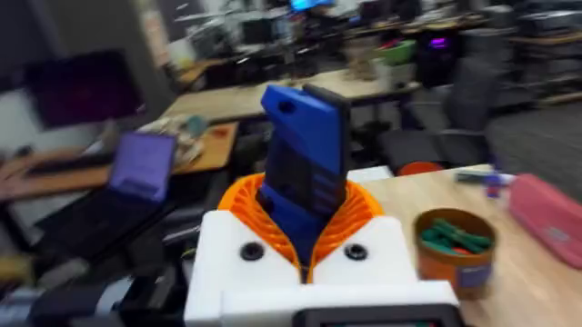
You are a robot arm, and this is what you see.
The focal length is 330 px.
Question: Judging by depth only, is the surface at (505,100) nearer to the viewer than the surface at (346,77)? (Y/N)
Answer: N

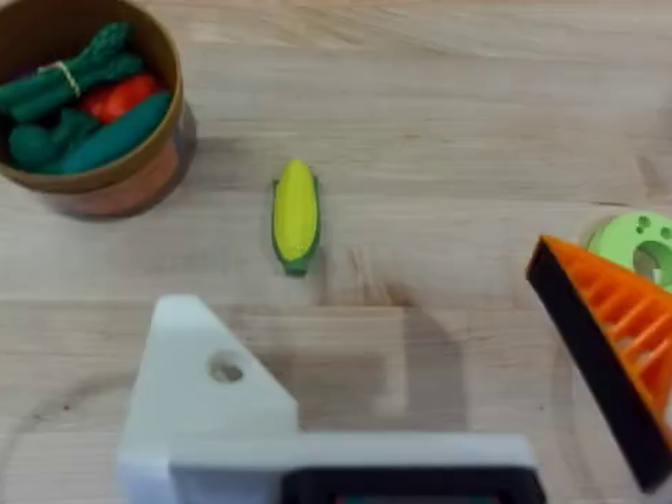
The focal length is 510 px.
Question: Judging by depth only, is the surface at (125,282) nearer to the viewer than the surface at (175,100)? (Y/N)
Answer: N

